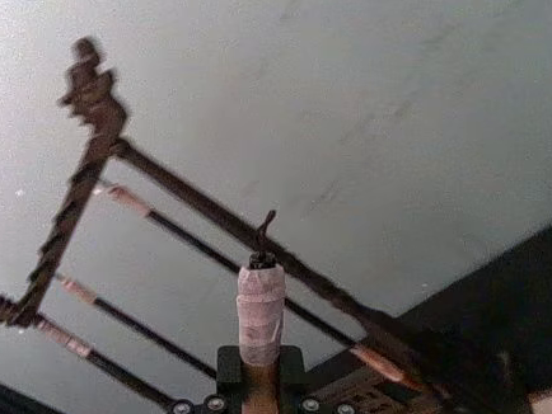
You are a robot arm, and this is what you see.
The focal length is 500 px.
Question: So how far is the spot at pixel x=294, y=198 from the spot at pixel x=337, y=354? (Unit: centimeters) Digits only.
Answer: 25.8

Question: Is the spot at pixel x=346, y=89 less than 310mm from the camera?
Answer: No

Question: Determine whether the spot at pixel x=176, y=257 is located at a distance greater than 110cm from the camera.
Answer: No

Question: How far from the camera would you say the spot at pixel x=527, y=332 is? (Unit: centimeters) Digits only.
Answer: 40.3

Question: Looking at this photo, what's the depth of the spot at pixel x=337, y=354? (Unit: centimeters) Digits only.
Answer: 65.7

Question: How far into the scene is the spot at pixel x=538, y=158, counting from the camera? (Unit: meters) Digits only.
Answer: 0.419

